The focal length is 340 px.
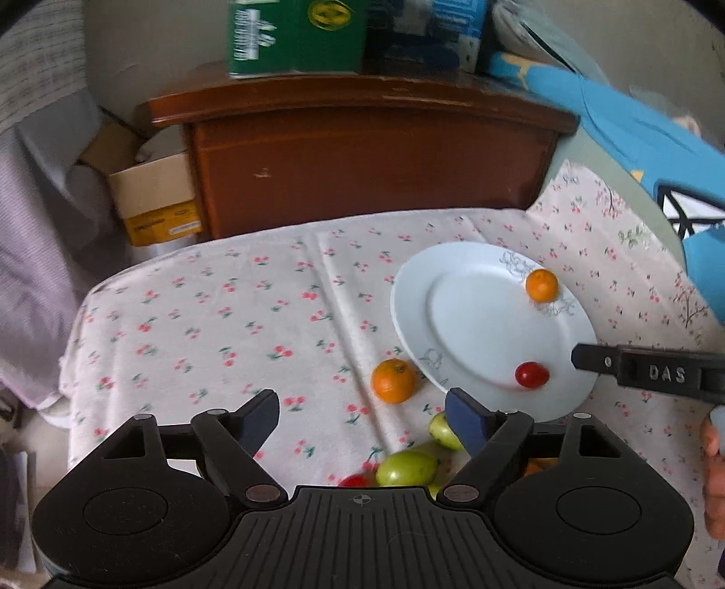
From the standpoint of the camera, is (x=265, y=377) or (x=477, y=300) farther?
(x=477, y=300)

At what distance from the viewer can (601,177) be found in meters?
0.325

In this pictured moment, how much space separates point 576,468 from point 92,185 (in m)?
0.531

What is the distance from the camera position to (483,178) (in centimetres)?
38.8

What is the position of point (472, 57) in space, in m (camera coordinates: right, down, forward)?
(0.177, -0.414, 0.411)

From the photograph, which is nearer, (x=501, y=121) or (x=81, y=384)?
(x=81, y=384)

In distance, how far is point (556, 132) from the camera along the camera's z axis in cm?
36.0

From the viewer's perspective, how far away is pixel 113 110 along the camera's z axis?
0.449 meters

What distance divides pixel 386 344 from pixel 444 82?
25.7cm

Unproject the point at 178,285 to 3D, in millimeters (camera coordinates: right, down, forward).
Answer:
(-177, -27, 289)

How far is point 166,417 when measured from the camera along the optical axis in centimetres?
20.4

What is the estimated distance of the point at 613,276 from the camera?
33.4 cm

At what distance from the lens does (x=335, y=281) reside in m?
0.309

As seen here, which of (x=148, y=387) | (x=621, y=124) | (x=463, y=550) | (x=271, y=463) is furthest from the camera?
(x=621, y=124)

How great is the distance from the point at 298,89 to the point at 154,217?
12.20 inches

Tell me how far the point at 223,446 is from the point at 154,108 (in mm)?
283

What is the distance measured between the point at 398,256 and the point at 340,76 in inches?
7.33

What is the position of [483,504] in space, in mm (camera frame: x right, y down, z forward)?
(25, 39, 58)

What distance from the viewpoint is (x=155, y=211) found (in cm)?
40.6

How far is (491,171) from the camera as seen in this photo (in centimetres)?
38.2

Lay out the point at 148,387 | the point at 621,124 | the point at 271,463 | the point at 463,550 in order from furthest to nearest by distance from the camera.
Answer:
the point at 621,124 > the point at 148,387 > the point at 271,463 > the point at 463,550

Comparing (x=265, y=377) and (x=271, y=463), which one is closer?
(x=271, y=463)

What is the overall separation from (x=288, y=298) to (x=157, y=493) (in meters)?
0.244
